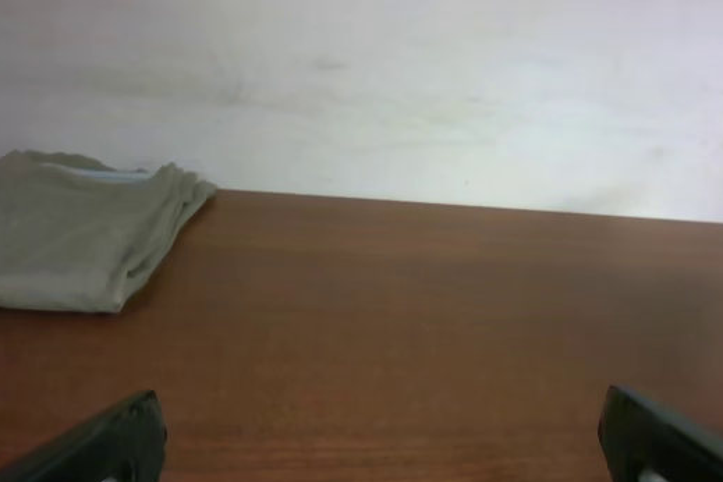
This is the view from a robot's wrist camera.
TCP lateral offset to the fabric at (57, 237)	Left: 0.292 metres
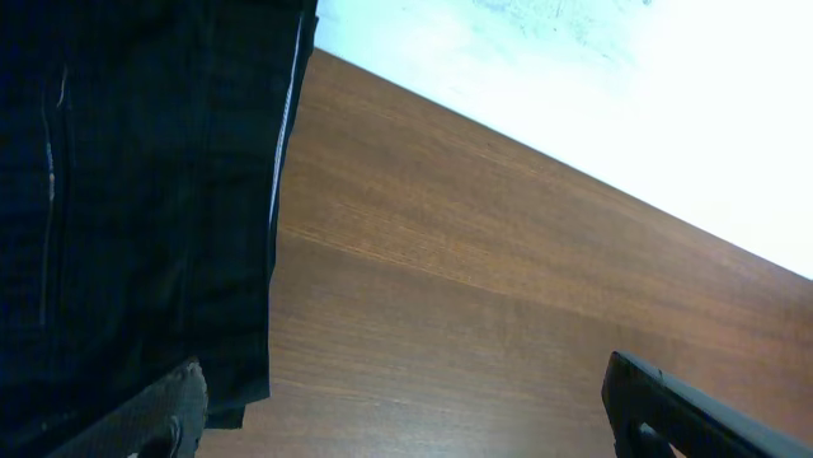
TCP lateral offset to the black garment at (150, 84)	Left: 0.152 metres
